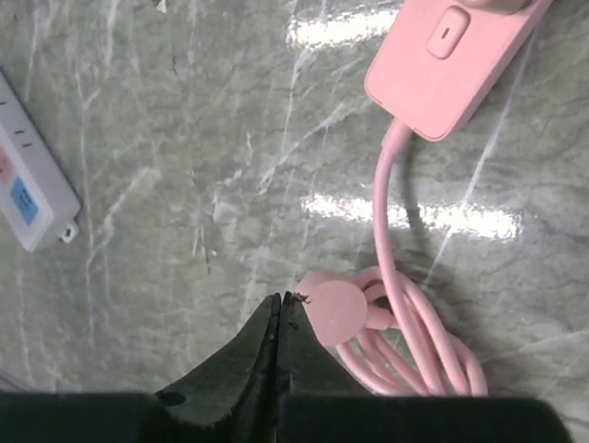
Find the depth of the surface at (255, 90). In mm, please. ~283 millimetres
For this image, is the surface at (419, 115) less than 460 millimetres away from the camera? yes
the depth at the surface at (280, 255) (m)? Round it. ~0.31 metres
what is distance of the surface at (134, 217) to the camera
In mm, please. ~389 millimetres
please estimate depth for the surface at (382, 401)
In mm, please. ~33 millimetres
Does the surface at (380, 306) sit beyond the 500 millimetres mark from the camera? no
